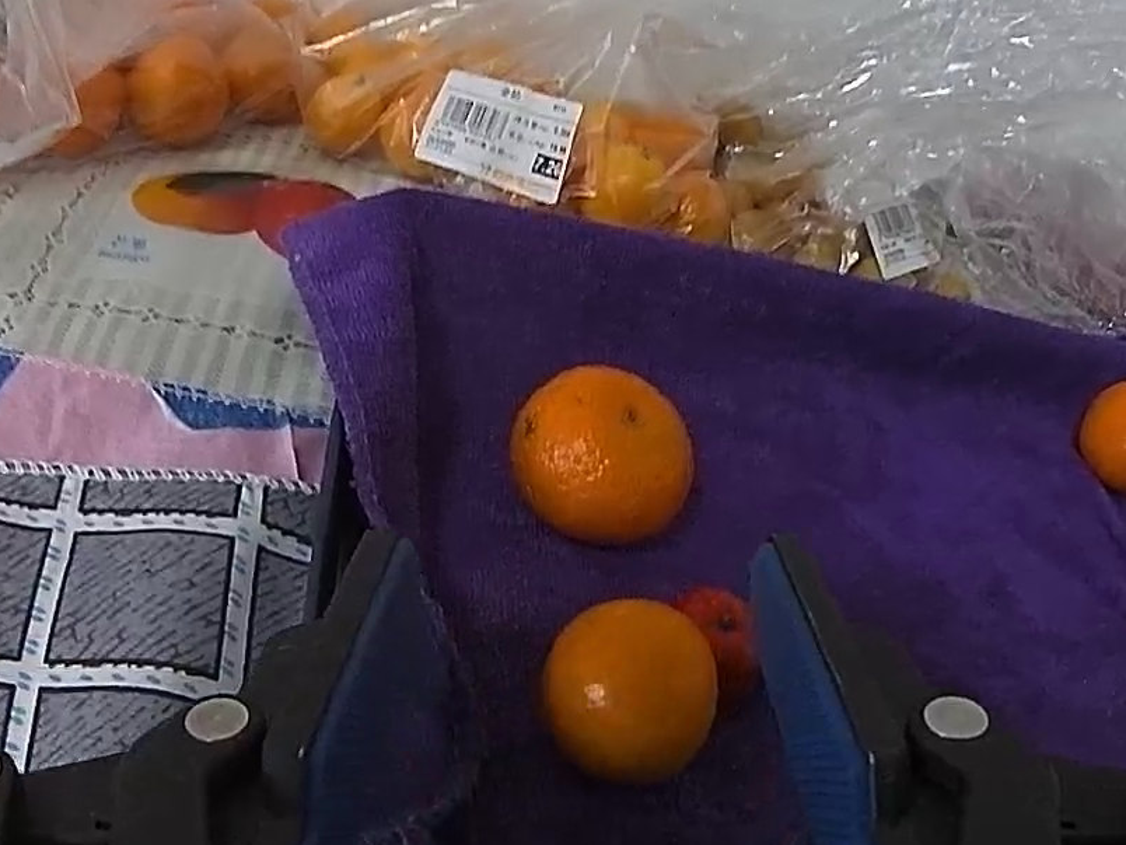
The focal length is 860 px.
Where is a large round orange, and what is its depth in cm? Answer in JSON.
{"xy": [602, 451], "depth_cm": 18.2}
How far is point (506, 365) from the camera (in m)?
0.227
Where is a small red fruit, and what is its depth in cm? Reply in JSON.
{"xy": [720, 617], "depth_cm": 16.4}
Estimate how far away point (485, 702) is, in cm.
15.4
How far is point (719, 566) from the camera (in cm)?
20.1
